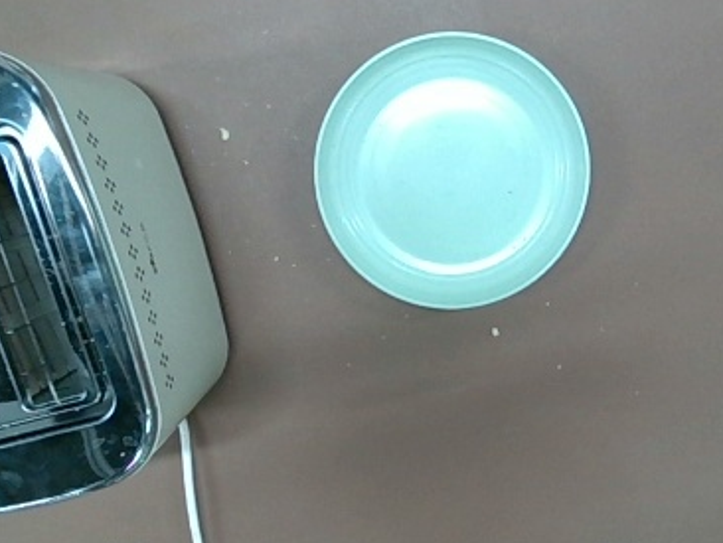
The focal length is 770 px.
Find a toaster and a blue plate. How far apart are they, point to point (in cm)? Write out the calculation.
Toaster: pixel (44, 176), depth ~ 39.4 cm
Blue plate: pixel (451, 162), depth ~ 56.5 cm
Gap across the image ~ 21.9 cm
Depth gap = 56.5 - 39.4 = 17.1 cm
Straight-line distance = sqrt(gap across the image**2 + depth gap**2) = sqrt(21.9**2 + 17.1**2) = 27.8 cm
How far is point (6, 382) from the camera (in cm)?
41.6
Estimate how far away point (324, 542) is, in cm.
62.5
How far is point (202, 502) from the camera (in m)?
0.619
